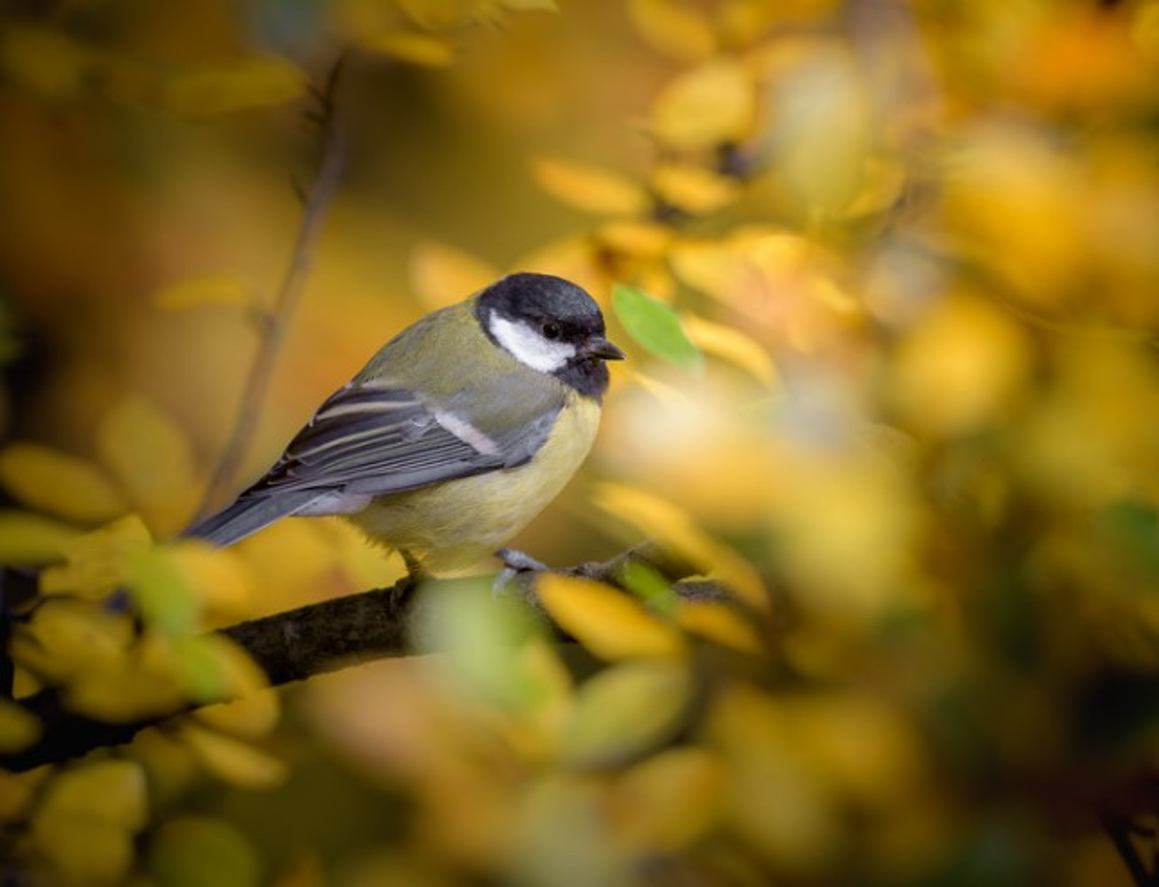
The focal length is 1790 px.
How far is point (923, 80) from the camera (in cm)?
46.8
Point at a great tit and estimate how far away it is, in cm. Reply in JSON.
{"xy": [446, 429], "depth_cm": 49.5}
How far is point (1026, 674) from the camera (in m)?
0.361
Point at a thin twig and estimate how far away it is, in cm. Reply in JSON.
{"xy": [284, 291], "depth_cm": 50.9}
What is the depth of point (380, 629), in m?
0.453
